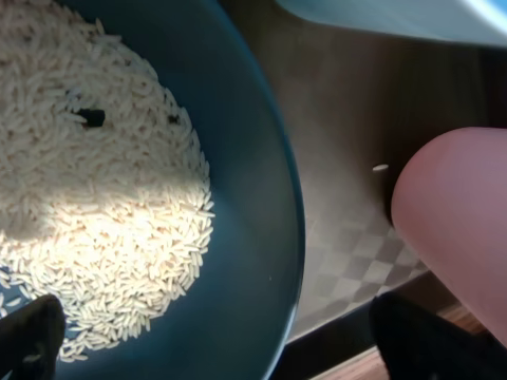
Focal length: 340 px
Prompt: Estimate the camera's range to the white rice at pixel <70, 202>. Report lengths in millimetres. No need to be exact.
Response: 120 mm

Prompt: Left or right: where is the white rice at pixel <70, 202> relative to the jaws?
Response: Left

